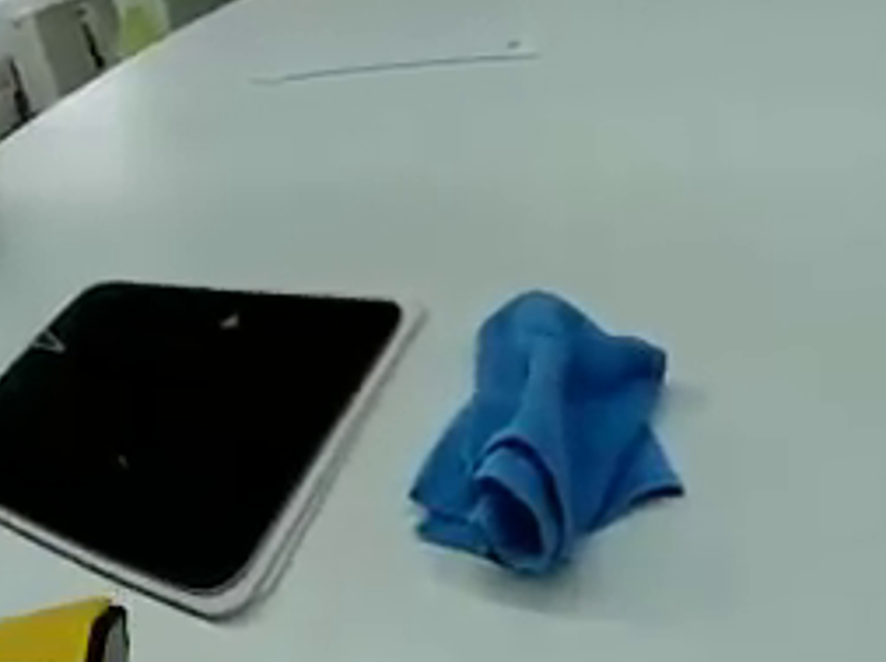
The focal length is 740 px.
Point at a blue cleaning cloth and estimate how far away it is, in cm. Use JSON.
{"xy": [548, 457], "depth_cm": 19.7}
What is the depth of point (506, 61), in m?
0.61
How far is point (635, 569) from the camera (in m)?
0.20
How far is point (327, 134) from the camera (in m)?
0.54
